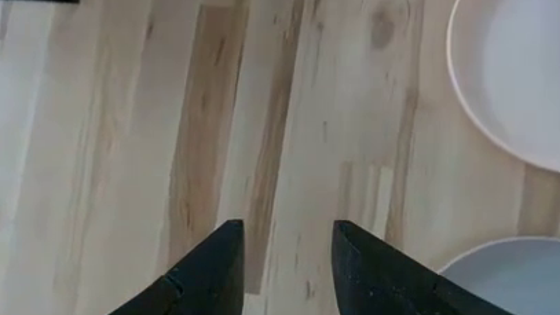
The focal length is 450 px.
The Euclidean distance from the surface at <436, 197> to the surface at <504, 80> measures 0.103 m.
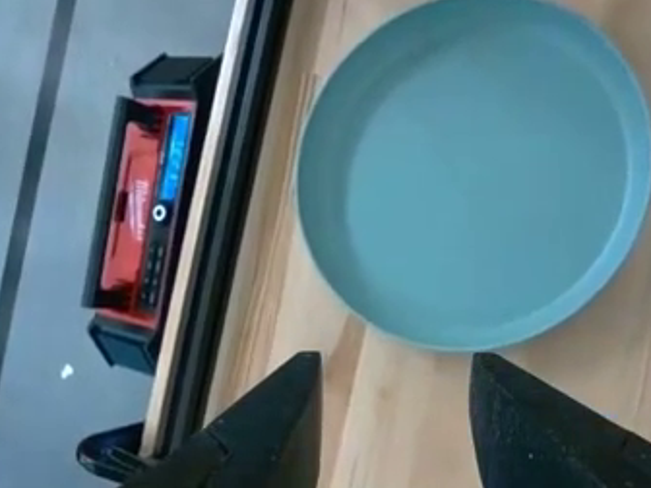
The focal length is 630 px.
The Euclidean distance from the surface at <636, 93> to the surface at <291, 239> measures 0.202 m.
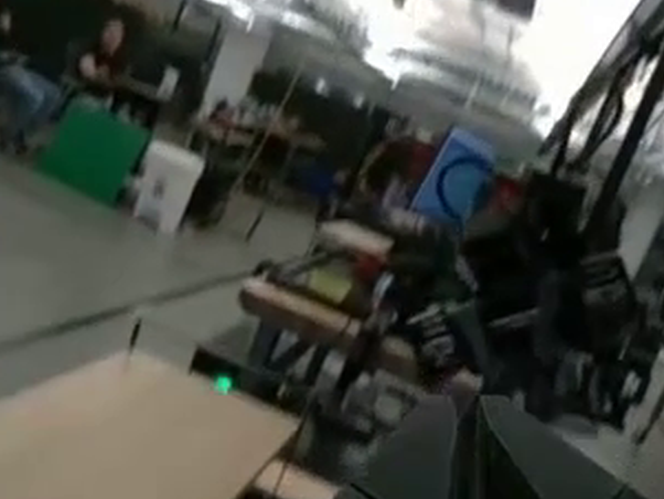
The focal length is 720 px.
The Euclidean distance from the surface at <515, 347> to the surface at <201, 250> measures 5.045 m.
